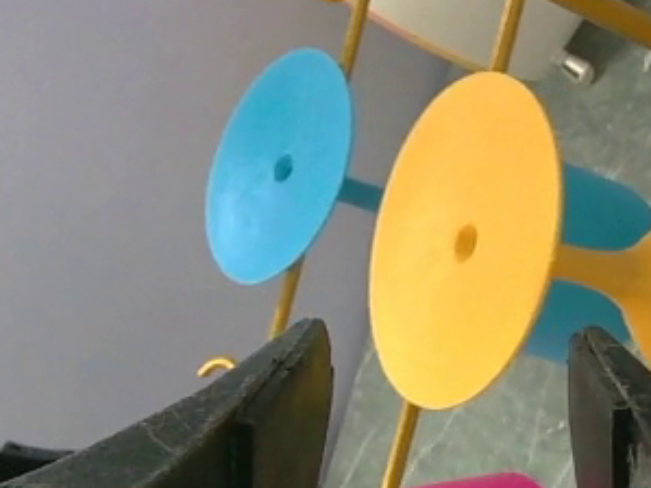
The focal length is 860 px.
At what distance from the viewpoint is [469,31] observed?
0.565m

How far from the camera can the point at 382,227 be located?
0.222m

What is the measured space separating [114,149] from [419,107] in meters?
0.302

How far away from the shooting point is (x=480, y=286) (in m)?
0.181

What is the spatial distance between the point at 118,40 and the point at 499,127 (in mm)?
645

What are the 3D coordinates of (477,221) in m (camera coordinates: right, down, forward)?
(0.034, -0.005, 0.187)

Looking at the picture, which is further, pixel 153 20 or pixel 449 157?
pixel 153 20

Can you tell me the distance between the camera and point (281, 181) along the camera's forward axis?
277 mm

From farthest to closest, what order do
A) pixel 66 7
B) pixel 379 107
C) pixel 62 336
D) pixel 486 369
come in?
pixel 379 107
pixel 62 336
pixel 66 7
pixel 486 369

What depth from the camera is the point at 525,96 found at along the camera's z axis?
6.85 inches

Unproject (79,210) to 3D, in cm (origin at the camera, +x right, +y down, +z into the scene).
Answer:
(-21.1, -3.0, 79.9)

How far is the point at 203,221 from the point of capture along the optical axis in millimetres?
841

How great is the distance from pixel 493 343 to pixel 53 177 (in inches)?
26.47

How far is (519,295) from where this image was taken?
16.7 cm

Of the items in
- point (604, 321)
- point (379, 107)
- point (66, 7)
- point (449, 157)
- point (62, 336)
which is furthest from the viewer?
point (379, 107)

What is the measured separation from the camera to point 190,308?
85.9 cm

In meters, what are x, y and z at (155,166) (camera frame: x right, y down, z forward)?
(-0.150, -0.070, 0.812)

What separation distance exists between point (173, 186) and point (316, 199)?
1.930 feet

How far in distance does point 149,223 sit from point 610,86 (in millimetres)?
434

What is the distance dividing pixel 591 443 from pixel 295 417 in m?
0.042

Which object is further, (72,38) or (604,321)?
(72,38)

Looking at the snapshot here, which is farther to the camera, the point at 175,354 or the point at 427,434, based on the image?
the point at 175,354

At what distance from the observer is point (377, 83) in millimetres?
870
